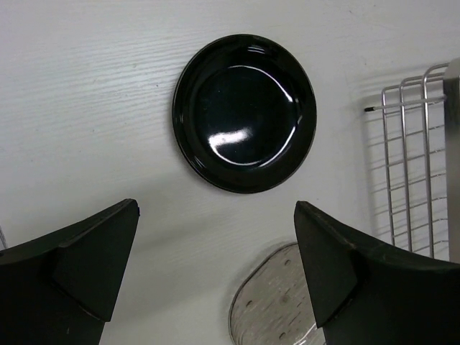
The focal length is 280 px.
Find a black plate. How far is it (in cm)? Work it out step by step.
Location: (245, 106)
Edges: (244, 34), (244, 192)
Size in the image = 192 - 34 = 158 px
Real size: about 14.8 cm
Distance from the camera = focal length * real size / size in the image = 280 * 14.8 / 158 = 26.2 cm
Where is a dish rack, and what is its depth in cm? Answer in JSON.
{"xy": [419, 190], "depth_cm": 38.5}
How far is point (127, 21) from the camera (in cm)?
24.3
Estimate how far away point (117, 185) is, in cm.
25.5
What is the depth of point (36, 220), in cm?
23.6
